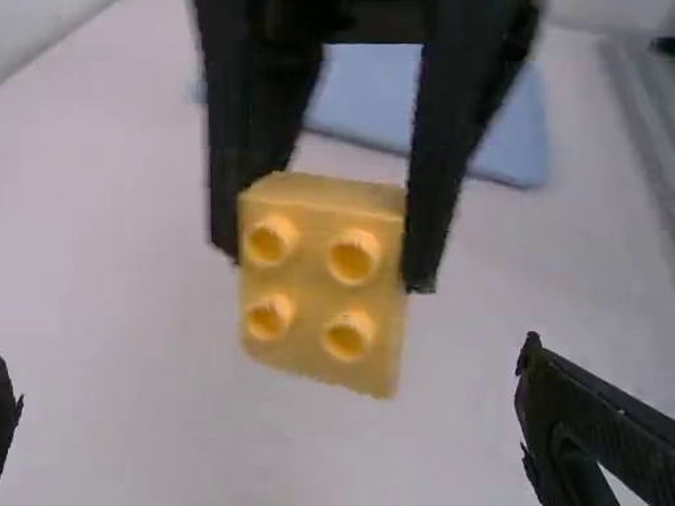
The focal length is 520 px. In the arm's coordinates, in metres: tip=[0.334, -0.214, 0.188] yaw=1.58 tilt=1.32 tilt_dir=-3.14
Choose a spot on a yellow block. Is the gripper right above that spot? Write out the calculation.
Yellow block: pixel (310, 292)
Going straight down, the gripper lands: below the picture
Offset right in the picture ≈ 0.008 m
Offset up in the picture ≈ 0.011 m
Picture right, in the arm's axes = (cos(yaw), sin(yaw)) = (cos(1.58), sin(1.58)) = (-0.009, 1.000)
Picture up, in the arm's axes = (-sin(yaw), cos(yaw)) = (-1.000, -0.009)
Move = offset right · picture right + offset up · picture up = 0.008 · (-0.009, 1.000) + 0.011 · (-1.000, -0.009) = (-0.011, 0.008) m
Goal = tip + move = (0.334, -0.214) + (-0.011, 0.008) = (0.323, -0.206) m
Length of the move = √((-0.011)² + 0.008²) = 0.014 m
Lined up (within 0.02 m)? 0.014 < 0.02, so yes
